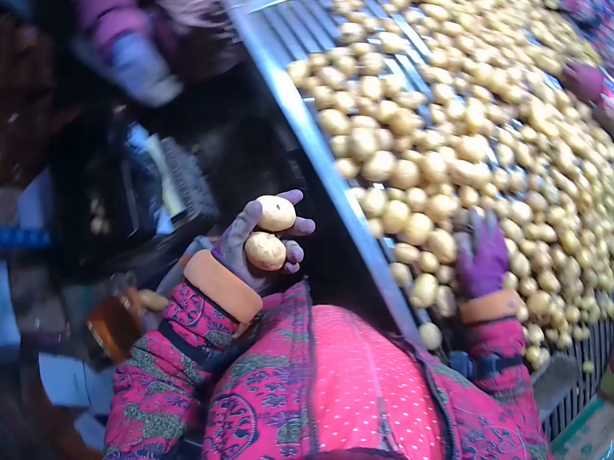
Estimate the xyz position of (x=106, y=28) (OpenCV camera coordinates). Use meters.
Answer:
(-0.315, -0.307, 0.289)

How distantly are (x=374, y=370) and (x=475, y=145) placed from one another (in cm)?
42.3

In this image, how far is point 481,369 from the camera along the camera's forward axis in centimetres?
34.5

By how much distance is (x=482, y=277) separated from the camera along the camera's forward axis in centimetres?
38.7

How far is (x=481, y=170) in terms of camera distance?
442 millimetres

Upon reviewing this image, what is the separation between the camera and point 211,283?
1.084ft

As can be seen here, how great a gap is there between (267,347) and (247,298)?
0.082 meters

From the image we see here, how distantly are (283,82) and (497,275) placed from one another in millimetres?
468

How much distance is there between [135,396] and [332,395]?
8.15 inches

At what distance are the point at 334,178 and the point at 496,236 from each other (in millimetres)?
284

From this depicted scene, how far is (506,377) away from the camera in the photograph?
30.5cm

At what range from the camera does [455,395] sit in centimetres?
21.8

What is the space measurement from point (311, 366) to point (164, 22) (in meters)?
0.803

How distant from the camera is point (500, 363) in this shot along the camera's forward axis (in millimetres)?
329

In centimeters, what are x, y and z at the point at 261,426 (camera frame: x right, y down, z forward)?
(-3.5, 14.1, 17.5)

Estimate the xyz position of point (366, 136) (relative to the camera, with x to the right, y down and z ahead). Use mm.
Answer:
(90, -145, 429)

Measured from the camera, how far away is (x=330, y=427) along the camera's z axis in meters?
0.187

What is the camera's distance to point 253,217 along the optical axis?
0.334m
